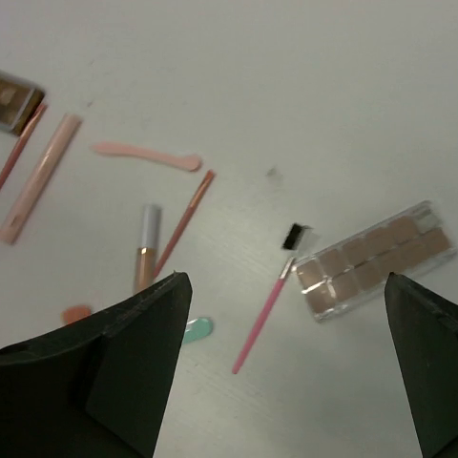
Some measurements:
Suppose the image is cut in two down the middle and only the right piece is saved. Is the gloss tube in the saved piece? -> no
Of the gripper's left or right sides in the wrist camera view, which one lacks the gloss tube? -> right
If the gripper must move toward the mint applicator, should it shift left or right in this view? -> left
